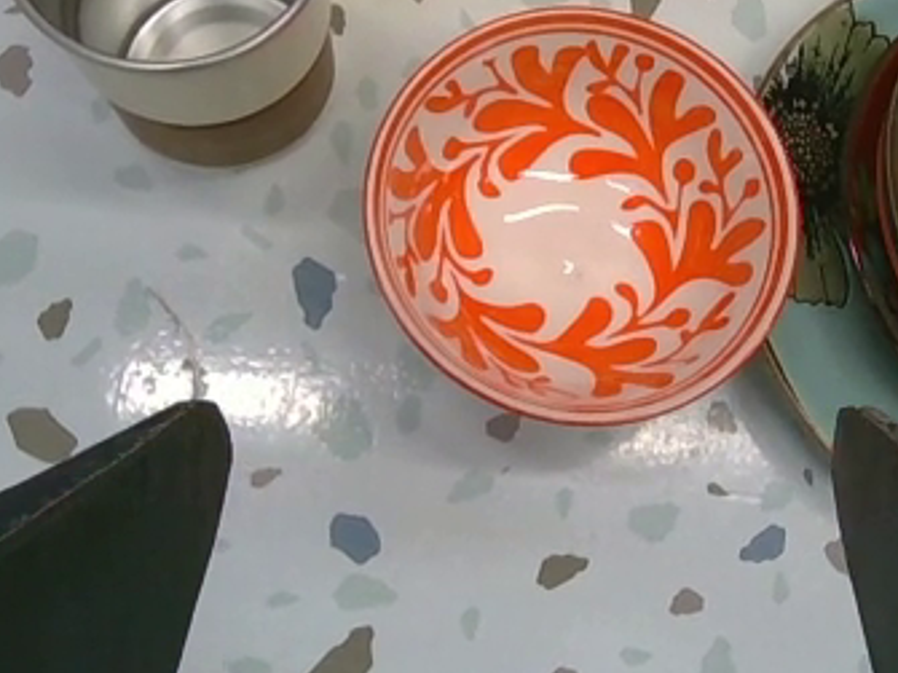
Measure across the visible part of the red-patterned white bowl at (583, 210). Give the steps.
True span ≈ 11.3 cm
Edges: (365, 217), (797, 217)
Span in pixels = 797 − 365 = 432 px
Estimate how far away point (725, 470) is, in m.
0.316
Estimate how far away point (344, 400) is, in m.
0.306
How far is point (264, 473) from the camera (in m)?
0.297
